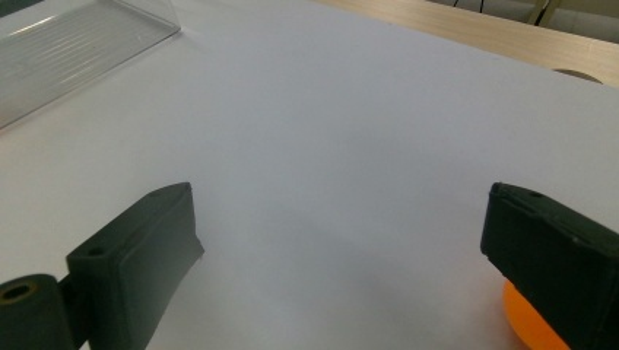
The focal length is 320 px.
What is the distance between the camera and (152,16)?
330mm

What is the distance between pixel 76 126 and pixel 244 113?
128 mm

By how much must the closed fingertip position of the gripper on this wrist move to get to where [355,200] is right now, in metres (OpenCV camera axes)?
(0.016, 0.008, 0.060)

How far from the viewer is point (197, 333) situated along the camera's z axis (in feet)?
0.45

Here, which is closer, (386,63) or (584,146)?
(584,146)

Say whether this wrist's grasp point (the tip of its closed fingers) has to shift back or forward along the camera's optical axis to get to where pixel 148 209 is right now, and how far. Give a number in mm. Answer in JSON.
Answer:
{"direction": "back", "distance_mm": 48}

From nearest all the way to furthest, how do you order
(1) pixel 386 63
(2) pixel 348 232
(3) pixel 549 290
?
(3) pixel 549 290, (2) pixel 348 232, (1) pixel 386 63

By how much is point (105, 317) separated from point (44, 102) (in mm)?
287

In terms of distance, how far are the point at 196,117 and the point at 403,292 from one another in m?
0.18

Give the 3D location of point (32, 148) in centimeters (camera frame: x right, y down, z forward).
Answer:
(-19.6, -1.9, 22.4)

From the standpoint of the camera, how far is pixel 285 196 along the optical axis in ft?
0.59

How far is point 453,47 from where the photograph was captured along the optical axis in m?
0.26

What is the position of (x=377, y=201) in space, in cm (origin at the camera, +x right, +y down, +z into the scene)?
(3.7, 1.5, 17.1)

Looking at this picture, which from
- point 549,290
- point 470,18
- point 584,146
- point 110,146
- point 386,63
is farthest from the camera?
point 470,18

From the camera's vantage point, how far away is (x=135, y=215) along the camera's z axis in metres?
0.06

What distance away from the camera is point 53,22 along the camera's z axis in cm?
34.1

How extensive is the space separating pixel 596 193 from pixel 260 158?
182mm

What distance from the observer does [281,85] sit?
0.798 ft

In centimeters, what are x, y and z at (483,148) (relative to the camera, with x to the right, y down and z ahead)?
(10.4, -1.6, 18.7)

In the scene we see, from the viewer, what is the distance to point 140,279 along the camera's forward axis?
54mm

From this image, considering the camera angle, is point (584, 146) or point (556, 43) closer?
point (584, 146)

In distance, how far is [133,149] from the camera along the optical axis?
21.4 cm

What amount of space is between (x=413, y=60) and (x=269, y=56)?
0.12 m

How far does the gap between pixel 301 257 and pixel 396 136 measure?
0.320 ft

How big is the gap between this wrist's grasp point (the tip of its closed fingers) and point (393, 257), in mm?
59

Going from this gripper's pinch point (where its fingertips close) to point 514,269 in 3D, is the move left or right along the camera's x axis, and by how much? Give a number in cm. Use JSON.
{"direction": "right", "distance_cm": 4.2}

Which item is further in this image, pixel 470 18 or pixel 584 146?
pixel 470 18
